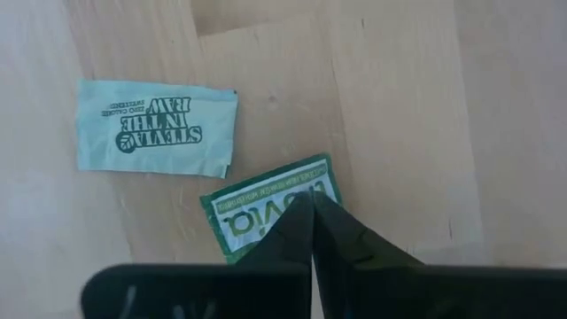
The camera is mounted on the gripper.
**If the photo were rotated 90 degrees clockwise, would the green sachet at pixel [244, 207] appear below or above the pale sachet at pixel [156, 128]?**
below

**If the gripper slid straight sideways into the pale sachet at pixel [156, 128], which side of the pale sachet at pixel [156, 128], as the camera sees it, would take the hit, left or right?**
right

